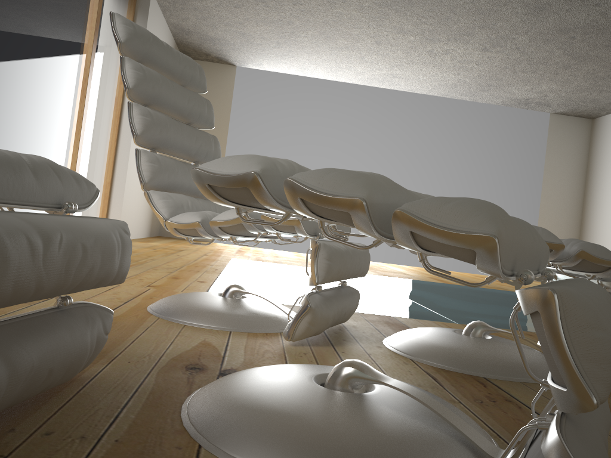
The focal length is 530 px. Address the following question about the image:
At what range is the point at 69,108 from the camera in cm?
382

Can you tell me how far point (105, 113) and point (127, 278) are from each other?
269cm

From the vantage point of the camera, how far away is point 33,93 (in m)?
3.22

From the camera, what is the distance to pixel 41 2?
317cm

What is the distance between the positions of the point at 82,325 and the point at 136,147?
4.67 meters

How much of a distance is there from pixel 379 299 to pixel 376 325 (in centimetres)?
88

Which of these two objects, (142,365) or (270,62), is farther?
(270,62)

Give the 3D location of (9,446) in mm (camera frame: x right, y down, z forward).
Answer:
(-383, 303, 686)

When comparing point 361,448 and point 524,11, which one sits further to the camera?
point 524,11

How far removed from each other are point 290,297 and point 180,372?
140 cm

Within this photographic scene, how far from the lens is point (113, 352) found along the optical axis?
3.89 feet

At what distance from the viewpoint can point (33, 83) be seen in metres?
3.20

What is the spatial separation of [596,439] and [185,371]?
0.77 metres

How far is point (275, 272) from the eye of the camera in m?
3.72

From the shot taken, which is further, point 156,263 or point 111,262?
point 156,263

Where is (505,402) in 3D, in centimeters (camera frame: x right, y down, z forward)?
(44, 42, 117)

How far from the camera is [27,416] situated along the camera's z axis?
2.58ft

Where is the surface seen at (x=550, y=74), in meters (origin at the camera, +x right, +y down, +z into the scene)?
(2.82, -1.60, 6.10)

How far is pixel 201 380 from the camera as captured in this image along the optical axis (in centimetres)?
107

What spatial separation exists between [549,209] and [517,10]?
3.88 m

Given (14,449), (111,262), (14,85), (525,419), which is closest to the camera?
(14,449)

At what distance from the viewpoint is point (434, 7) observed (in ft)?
15.6

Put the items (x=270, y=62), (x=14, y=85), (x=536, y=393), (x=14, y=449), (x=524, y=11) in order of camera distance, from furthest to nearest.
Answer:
(x=270, y=62) → (x=524, y=11) → (x=14, y=85) → (x=536, y=393) → (x=14, y=449)
